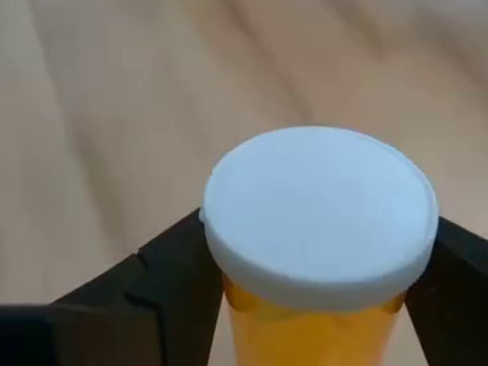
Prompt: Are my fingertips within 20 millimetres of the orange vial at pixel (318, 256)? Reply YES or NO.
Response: NO

